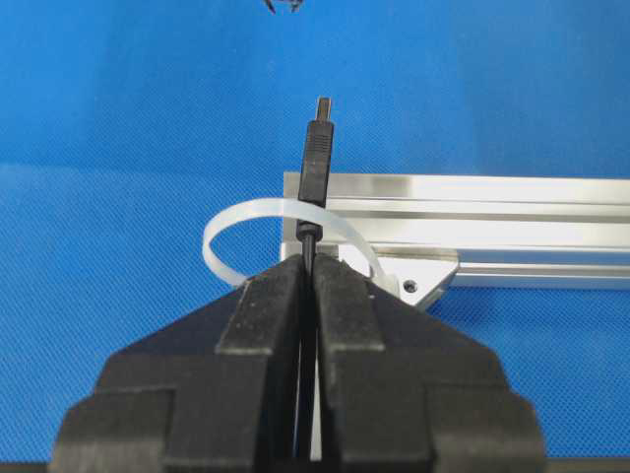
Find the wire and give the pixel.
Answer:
(307, 247)

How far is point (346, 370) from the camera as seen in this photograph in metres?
0.08

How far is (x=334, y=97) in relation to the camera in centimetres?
25.7

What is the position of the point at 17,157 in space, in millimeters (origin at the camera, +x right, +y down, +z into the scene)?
(-110, -33, 240)

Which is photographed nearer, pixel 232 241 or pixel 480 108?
pixel 232 241

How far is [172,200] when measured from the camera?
231mm

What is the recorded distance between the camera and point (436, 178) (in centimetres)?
20.5

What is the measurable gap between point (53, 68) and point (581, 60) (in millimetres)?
220

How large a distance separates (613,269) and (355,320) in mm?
141

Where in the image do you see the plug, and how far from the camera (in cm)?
[317,159], 16.7 cm

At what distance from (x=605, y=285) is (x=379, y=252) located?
0.258ft

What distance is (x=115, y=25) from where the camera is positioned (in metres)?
0.28

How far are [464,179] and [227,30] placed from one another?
132 mm

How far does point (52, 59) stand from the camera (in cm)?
26.6

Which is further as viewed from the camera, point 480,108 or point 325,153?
point 480,108

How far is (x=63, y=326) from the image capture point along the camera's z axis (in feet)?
0.68

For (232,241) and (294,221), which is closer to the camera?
(294,221)

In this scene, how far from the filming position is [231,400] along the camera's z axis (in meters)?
0.07

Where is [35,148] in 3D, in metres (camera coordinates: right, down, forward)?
(-0.104, -0.037, 0.242)
